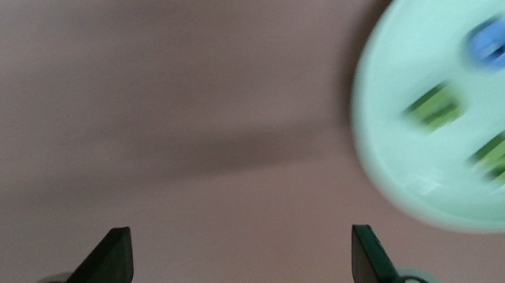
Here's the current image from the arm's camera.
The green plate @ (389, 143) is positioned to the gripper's right.
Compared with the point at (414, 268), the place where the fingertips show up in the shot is higher.
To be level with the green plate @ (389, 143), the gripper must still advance 3 inches.
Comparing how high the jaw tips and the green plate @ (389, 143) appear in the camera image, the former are lower.
